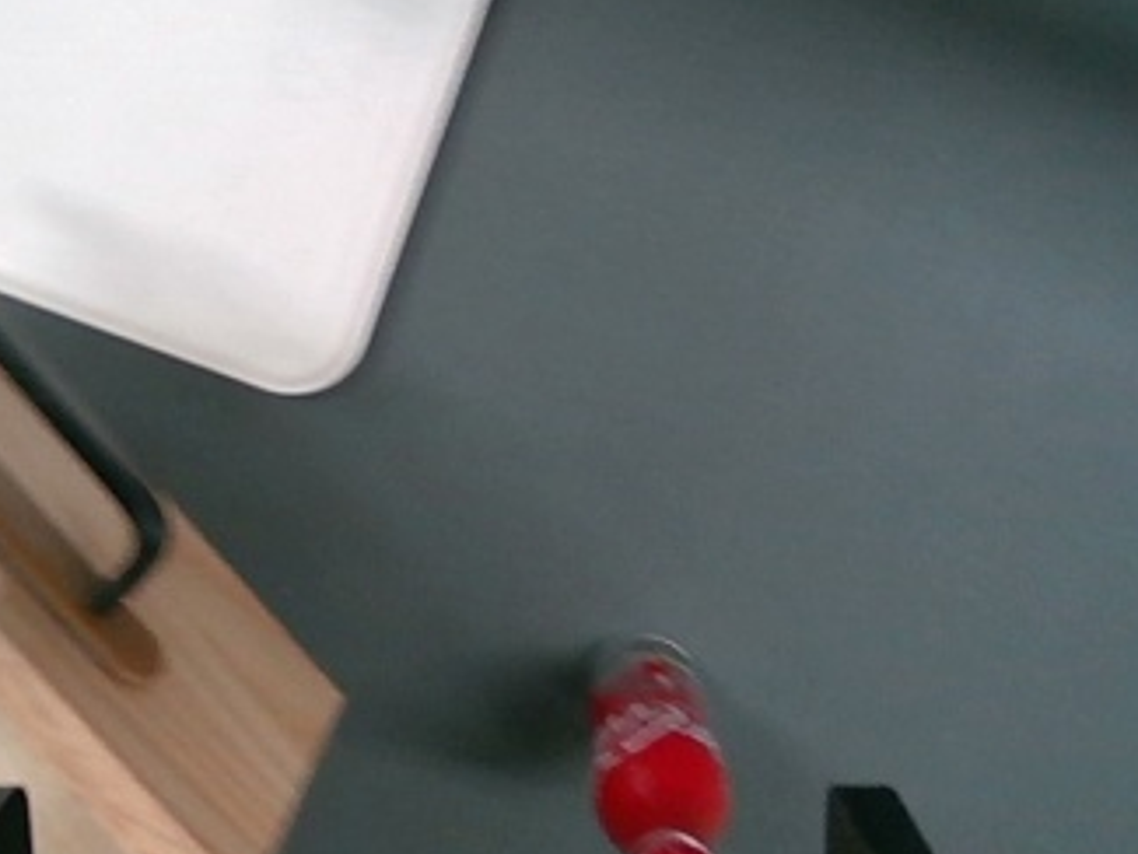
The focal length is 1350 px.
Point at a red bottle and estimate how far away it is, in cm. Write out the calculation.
Position in the image: (660, 768)
Edges: (593, 787), (730, 787)
Apparent size = 730 - 593 = 137 px
True size ~ 5.2 cm
Distance = focal length * true size / apparent size = 1350 * 5.2 / 137 = 51.2 cm
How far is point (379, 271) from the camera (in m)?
0.61
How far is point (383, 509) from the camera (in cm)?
62.2
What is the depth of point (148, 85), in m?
0.60
